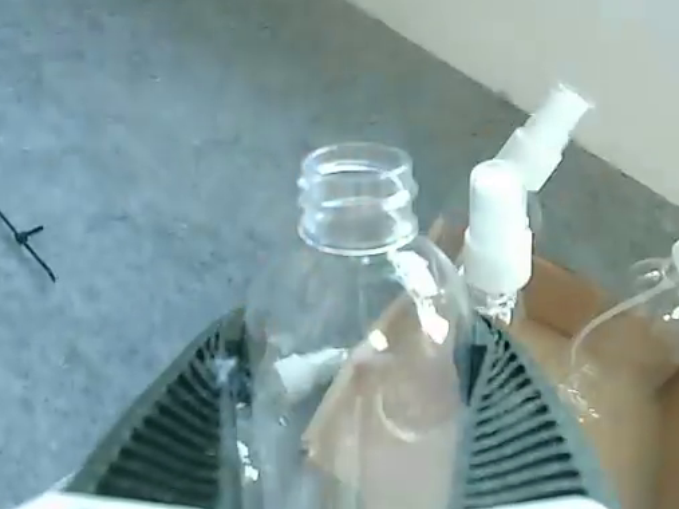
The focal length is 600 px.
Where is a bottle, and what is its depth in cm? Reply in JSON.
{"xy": [359, 315], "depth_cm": 10.6}
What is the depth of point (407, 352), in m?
0.108
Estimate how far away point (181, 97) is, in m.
0.415
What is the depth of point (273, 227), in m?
0.349
